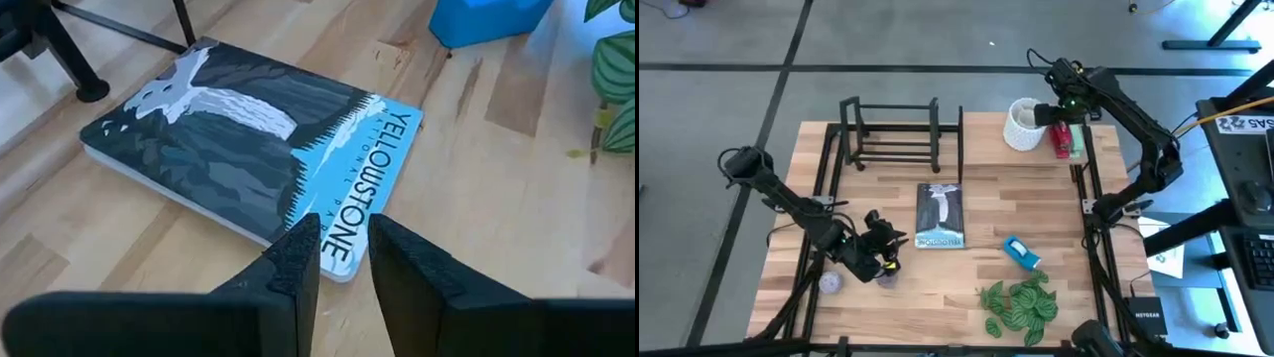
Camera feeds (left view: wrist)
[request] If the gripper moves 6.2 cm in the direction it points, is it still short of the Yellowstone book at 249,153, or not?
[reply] yes
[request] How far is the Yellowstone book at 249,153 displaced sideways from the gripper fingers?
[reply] left: 2.0 in
